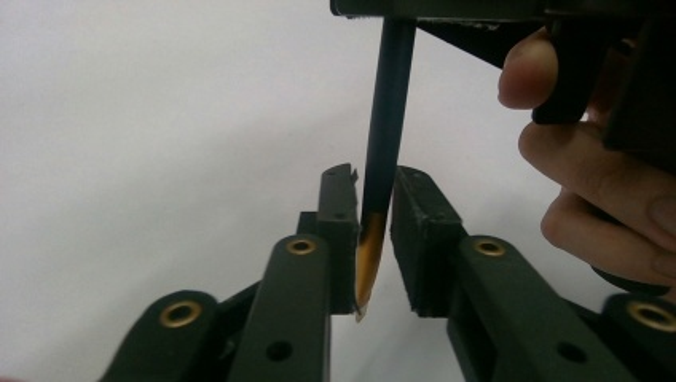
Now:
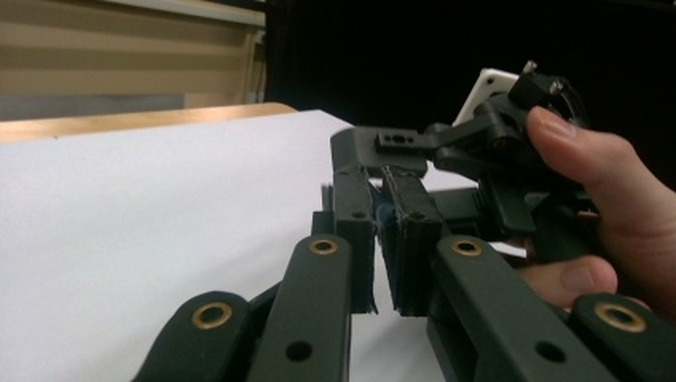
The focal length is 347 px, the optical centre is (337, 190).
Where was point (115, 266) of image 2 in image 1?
[57, 153]
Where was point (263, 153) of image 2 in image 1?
[237, 21]
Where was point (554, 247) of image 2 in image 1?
moved
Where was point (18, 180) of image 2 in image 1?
out of view
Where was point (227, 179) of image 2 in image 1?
[192, 51]
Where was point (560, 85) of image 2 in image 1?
moved
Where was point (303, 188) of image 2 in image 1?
[285, 64]
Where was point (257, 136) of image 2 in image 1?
[228, 0]
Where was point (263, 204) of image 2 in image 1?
[237, 82]
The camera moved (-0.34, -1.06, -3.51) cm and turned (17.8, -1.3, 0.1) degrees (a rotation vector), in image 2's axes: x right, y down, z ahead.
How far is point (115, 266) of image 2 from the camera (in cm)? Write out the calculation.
In image 1: (57, 153)
Lens distortion: small
Corrected for the turn = (57, 153) rotated by (-17.8, 1.3, -0.1) degrees = (66, 262)
Disparity in x = 66 − 115 = -49 px
Pixels from centre = 66 − 337 = -271 px
Depth = (focal length × move right − pixels from centre × move ahead) ÷ disparity = (347 × (-0.34) − (-271) × (-3.51)) ÷ (-49) = (-117.98 − 951.21) ÷ (-49) = -1069.19 ÷ (-49) = 21.8 cm
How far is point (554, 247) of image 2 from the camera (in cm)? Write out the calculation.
In image 1: it moved, so can't triangulate
Depth by eye ≈ 15.8 cm
